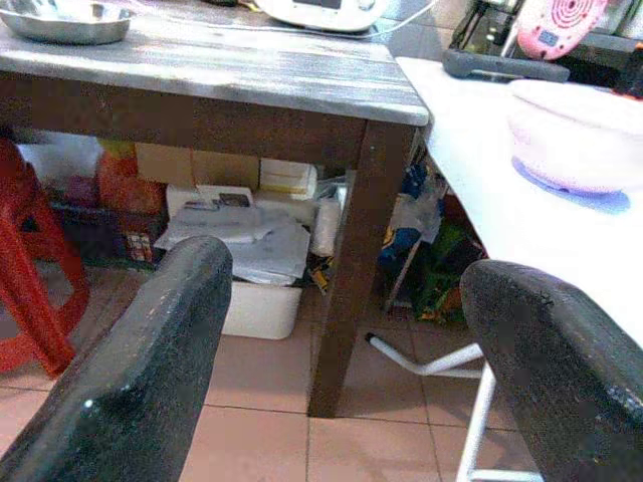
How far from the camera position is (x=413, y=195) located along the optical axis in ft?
3.003

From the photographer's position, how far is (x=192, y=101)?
1.544ft

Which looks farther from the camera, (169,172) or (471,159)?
(169,172)

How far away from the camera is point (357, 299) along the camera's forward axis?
68.7 cm

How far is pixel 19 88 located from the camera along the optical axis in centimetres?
46.1

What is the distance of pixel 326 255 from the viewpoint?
1064 millimetres

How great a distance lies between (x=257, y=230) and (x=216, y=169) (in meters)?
0.199

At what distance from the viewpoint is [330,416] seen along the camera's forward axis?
91.1cm

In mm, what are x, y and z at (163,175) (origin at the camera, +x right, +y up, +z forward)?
(-418, 166, 1037)

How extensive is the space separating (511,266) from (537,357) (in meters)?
0.024

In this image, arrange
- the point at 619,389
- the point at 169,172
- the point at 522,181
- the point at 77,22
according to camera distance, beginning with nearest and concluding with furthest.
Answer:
the point at 619,389
the point at 522,181
the point at 77,22
the point at 169,172

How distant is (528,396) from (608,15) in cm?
94.2

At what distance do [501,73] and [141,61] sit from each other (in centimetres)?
55.8

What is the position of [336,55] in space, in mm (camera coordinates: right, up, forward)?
(15, 296, 652)

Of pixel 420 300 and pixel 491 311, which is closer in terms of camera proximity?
pixel 491 311

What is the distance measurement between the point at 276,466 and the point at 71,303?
0.605 m

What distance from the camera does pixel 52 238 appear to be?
0.931m

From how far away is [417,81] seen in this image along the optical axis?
0.604 meters

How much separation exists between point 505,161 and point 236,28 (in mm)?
567

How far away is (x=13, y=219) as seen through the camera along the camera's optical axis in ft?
2.410

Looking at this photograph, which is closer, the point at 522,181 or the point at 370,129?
the point at 522,181

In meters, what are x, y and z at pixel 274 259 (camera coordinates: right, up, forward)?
(-0.120, -0.045, 0.940)

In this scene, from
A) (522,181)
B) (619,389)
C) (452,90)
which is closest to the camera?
(619,389)
